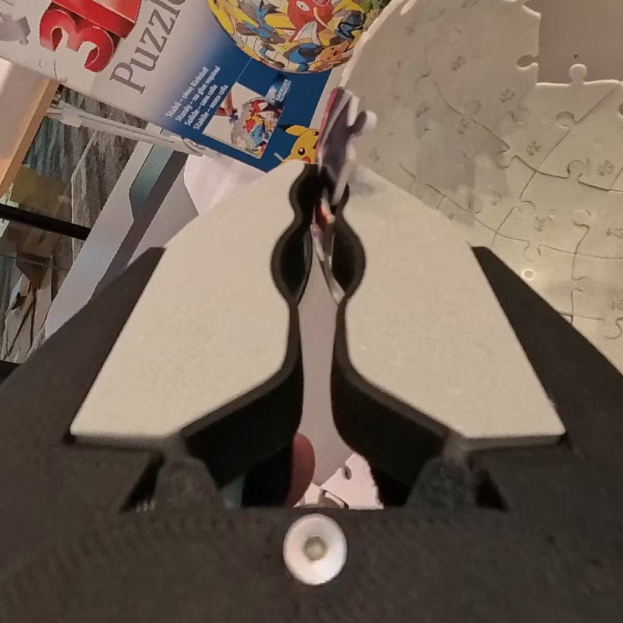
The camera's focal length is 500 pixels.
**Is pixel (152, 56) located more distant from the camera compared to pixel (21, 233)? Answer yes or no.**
no

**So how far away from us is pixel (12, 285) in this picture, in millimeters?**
4471

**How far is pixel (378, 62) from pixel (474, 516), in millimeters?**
119

